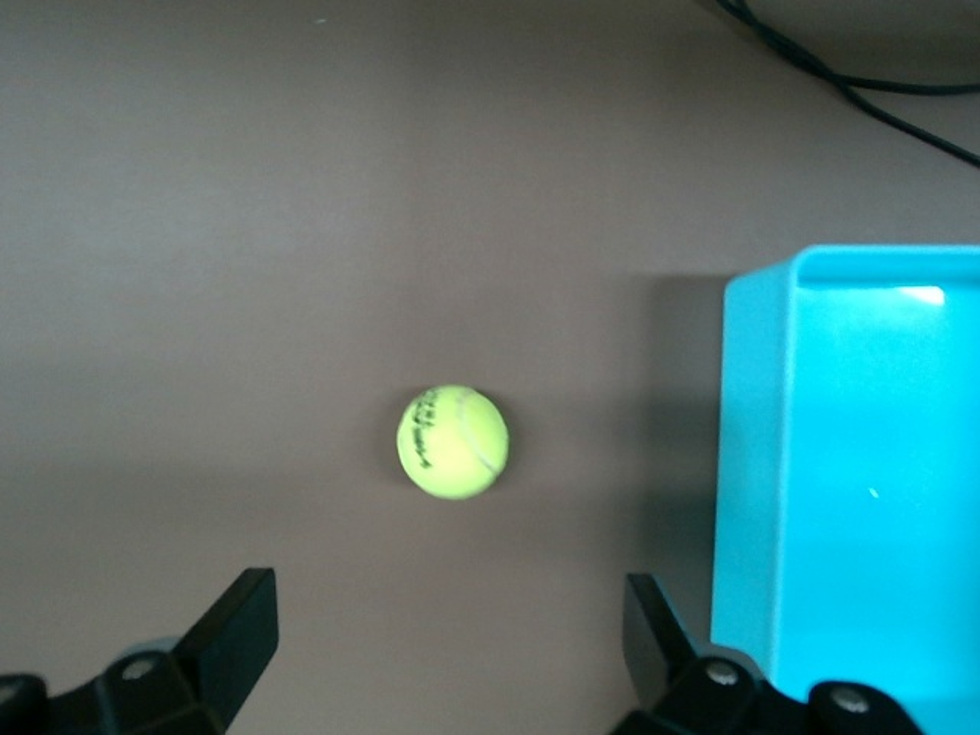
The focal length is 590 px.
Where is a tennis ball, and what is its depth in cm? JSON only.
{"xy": [450, 429], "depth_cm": 34.0}
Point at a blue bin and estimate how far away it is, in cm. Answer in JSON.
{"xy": [849, 527], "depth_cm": 42.9}
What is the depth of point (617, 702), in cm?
43.1
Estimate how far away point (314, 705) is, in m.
0.42
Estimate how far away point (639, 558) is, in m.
0.42
